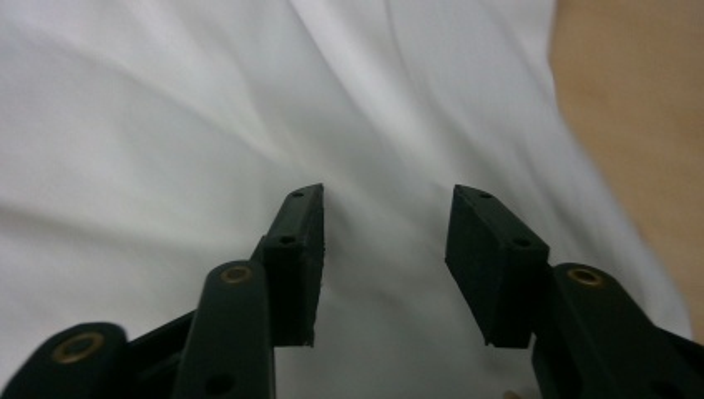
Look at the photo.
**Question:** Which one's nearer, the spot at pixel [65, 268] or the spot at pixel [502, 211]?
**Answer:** Pretty sure it's the spot at pixel [502, 211].

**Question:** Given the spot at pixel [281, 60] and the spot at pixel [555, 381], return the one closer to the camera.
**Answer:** The nearer one is the spot at pixel [555, 381].

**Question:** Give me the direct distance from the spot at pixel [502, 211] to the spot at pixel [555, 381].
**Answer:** ~37 millimetres

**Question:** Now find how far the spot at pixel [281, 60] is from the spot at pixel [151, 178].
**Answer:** The distance is about 72 millimetres.

